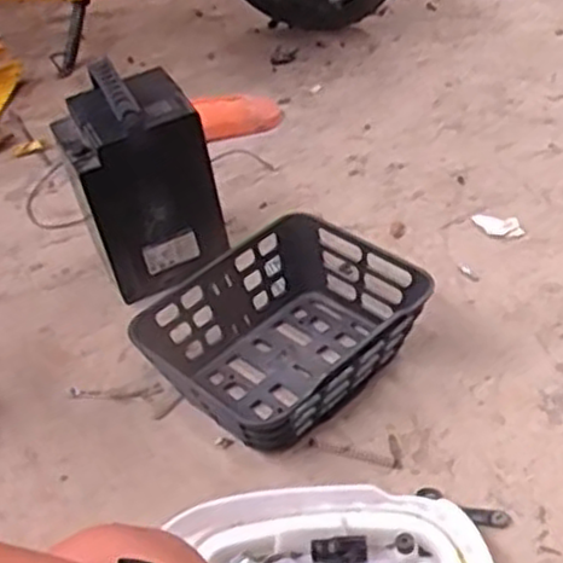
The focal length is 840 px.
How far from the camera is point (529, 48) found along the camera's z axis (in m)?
1.835

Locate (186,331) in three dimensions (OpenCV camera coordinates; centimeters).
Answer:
(-12.8, 6.9, 114.3)

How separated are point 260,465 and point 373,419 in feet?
0.514

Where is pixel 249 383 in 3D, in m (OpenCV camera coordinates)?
(-0.043, 0.139, 1.139)

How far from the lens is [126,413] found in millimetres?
1114

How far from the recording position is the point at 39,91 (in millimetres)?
1813

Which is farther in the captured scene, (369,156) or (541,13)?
(541,13)

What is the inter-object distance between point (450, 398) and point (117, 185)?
529mm

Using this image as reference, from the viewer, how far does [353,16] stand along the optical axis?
1961 mm

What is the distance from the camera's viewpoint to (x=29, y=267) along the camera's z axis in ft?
4.527

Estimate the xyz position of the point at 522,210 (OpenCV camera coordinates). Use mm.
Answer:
(395, -115, 1383)

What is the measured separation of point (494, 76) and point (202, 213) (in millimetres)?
809

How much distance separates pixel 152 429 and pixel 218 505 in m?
0.195

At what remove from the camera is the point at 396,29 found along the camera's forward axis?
6.372ft

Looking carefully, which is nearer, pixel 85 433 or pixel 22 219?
pixel 85 433

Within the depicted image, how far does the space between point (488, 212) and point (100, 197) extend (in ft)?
2.065

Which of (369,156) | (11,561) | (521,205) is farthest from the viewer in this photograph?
(369,156)

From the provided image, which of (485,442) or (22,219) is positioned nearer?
(485,442)

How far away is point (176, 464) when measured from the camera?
3.389 ft

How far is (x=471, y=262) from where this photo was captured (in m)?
1.278

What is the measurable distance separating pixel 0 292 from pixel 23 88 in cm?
65.3

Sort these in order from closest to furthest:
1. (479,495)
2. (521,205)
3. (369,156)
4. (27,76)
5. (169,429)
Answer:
(479,495) → (169,429) → (521,205) → (369,156) → (27,76)

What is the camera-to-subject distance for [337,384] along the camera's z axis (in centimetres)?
101.2
